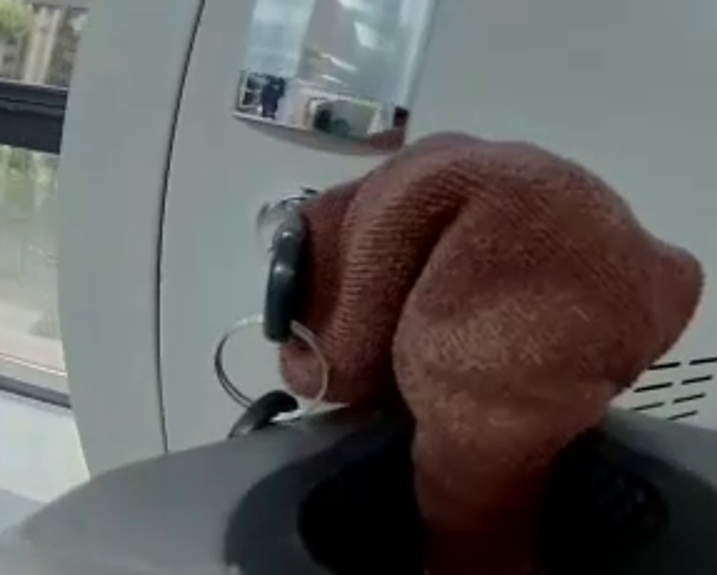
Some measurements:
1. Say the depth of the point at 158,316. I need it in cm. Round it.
roughly 11 centimetres
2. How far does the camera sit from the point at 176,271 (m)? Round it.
roughly 0.11 metres
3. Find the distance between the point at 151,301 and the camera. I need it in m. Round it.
roughly 0.11 metres
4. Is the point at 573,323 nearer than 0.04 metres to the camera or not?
no
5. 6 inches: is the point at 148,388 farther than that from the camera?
no
